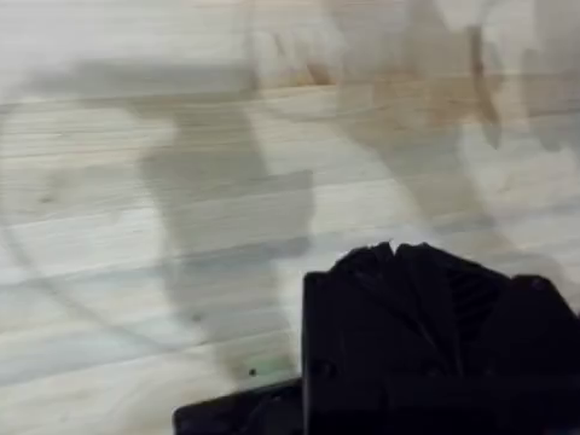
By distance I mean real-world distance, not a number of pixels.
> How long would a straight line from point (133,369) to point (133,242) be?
4.7 in
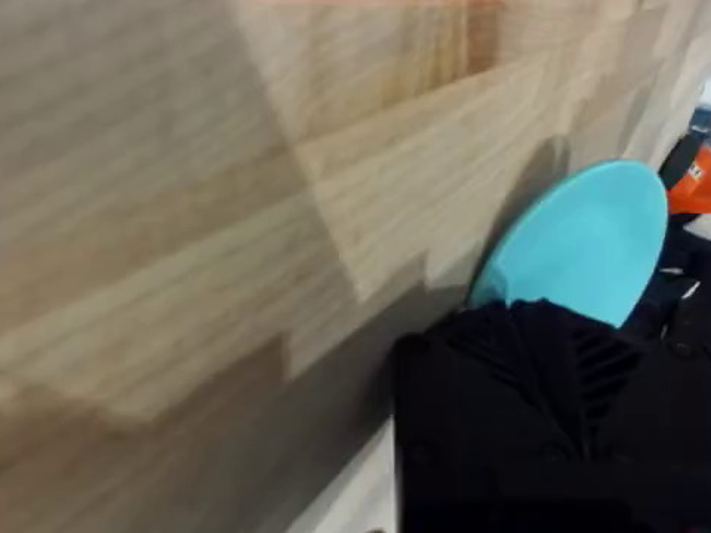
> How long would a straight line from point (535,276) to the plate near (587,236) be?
1.0 in
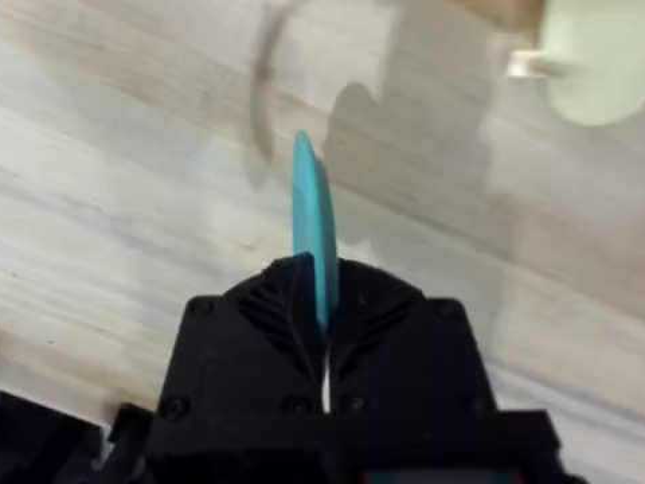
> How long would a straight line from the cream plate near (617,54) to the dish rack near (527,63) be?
2.6 in
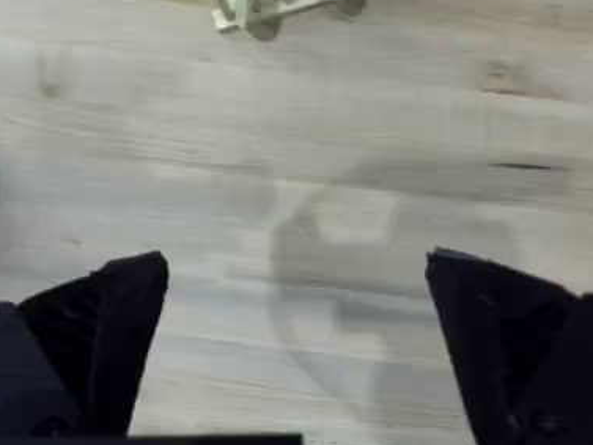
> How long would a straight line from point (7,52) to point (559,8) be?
18.3 in
